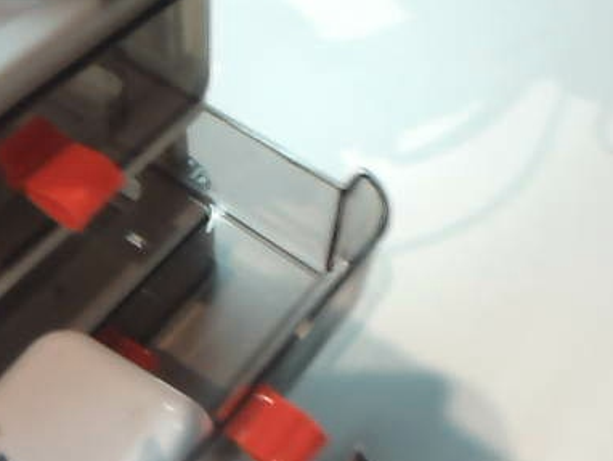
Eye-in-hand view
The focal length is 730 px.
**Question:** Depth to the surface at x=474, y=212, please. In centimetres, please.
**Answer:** The surface at x=474, y=212 sits about 31 centimetres away.

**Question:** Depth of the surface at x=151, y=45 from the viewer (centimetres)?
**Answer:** Maybe 17 centimetres.

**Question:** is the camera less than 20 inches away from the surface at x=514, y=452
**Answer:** Yes.

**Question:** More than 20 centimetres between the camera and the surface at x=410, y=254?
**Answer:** Yes.

